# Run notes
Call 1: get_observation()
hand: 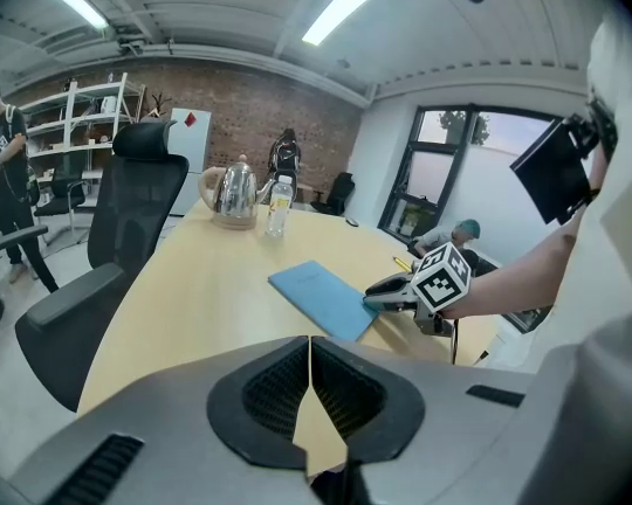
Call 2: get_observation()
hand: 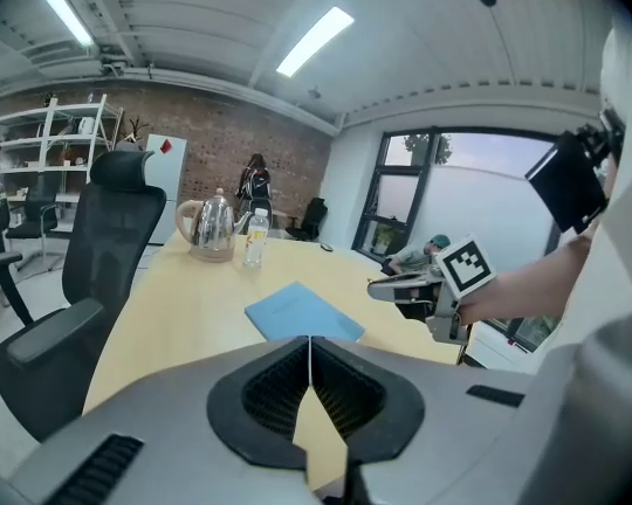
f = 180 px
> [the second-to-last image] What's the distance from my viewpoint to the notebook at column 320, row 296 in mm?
Around 356mm.
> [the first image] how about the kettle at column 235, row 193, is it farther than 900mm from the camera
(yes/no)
No
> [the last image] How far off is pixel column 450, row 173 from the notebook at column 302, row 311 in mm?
Best guess: 2533mm.
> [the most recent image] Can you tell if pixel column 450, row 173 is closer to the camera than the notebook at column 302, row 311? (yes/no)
No
